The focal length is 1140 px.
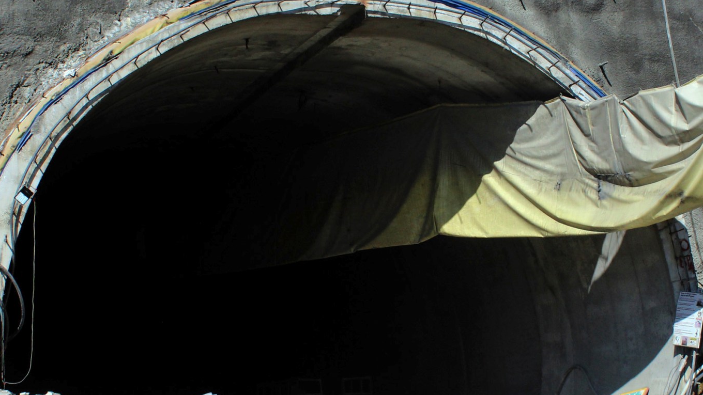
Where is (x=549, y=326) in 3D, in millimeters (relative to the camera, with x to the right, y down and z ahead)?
(3650, 2383, 20779)

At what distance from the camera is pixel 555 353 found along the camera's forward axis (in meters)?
20.6

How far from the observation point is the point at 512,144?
1822 cm

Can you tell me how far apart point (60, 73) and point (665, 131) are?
818 centimetres

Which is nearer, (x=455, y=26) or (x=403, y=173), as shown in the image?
(x=455, y=26)

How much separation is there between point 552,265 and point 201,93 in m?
7.17

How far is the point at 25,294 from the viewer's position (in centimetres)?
2661

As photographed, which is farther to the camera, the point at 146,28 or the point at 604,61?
the point at 604,61

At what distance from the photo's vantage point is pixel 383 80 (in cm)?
2003

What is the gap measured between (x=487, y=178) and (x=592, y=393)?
4.28m

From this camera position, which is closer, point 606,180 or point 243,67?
point 606,180

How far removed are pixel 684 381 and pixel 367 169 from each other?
23.8ft

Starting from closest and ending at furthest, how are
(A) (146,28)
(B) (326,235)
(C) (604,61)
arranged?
(A) (146,28) → (C) (604,61) → (B) (326,235)

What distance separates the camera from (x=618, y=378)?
18.9m

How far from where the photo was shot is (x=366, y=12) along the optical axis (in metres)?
16.8

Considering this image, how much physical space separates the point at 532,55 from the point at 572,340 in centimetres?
551

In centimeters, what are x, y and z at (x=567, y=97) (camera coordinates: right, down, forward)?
(337, -156, 1773)

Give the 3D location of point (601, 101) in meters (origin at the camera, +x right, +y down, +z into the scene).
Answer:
(3.61, -1.38, 16.35)

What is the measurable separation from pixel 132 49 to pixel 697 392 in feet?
33.9

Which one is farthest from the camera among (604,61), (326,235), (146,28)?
(326,235)

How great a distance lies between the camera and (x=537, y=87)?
725 inches

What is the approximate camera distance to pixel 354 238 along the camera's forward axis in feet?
70.7

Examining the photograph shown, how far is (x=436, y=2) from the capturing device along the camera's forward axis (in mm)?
17089
